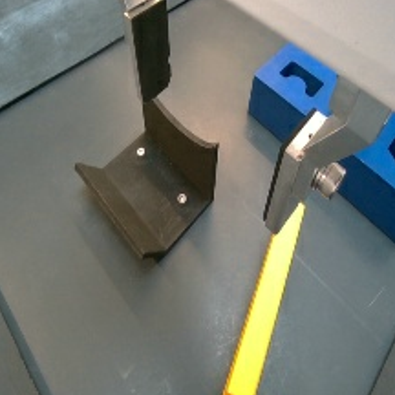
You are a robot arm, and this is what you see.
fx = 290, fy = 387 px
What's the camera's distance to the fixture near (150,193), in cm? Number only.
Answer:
33.8
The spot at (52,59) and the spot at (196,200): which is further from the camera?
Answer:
spot at (52,59)
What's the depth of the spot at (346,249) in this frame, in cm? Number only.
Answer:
32.0
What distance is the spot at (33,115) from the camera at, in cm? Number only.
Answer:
39.9
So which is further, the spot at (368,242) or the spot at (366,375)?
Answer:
spot at (368,242)
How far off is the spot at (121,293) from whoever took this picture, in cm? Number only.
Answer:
29.1
